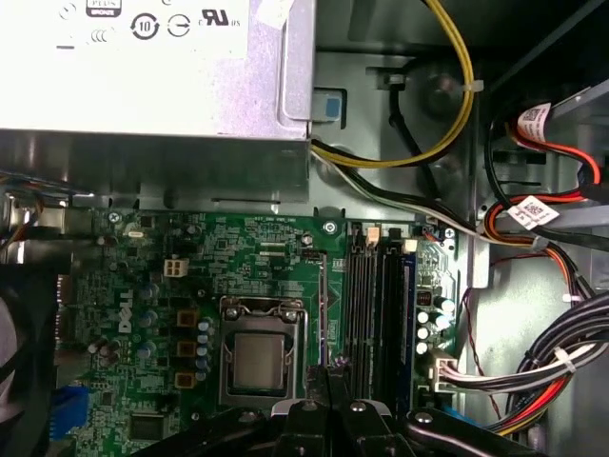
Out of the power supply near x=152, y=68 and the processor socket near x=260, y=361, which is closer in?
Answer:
The power supply.
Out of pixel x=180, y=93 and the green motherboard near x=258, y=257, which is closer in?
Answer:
Pixel x=180, y=93.
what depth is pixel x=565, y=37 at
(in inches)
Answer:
6.5 inches.
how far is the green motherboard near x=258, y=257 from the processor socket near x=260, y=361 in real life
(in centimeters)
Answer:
6.1 centimeters.
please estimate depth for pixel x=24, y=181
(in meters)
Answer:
0.174 meters.
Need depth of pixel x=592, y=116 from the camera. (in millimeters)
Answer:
166 millimeters.
